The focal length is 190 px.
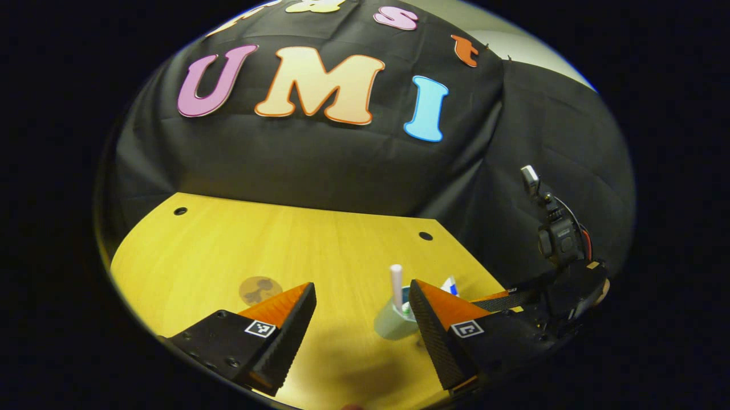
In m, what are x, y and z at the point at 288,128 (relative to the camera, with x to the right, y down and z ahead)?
(-0.222, -0.267, 0.457)

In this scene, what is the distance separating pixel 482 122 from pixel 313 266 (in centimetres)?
92.1

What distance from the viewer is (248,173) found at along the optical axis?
19.54 inches

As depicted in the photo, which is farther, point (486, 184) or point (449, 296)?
point (486, 184)

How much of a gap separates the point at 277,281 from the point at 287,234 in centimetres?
17.8

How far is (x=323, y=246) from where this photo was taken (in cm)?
46.8

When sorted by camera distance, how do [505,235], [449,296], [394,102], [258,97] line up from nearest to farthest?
[449,296] → [258,97] → [394,102] → [505,235]

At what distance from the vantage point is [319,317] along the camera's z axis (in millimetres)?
268

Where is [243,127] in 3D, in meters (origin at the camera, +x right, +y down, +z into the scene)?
(-0.358, -0.276, 0.403)

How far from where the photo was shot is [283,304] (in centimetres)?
9.9

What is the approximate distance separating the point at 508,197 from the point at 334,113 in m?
0.794

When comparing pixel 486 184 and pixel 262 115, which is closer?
pixel 262 115

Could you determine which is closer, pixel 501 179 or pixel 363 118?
pixel 363 118

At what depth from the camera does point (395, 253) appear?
0.515 meters

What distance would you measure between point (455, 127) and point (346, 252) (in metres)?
0.672

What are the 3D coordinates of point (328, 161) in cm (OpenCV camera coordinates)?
(-11.5, -17.2, 55.6)

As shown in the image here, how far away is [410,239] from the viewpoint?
24.04 inches

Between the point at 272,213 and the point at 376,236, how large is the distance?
13.85 inches

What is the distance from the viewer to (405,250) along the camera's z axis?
536 mm

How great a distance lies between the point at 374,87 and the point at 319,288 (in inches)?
25.32

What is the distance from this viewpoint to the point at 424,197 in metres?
0.767

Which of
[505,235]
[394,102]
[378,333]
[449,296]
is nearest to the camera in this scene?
[449,296]

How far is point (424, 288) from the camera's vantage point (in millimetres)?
128
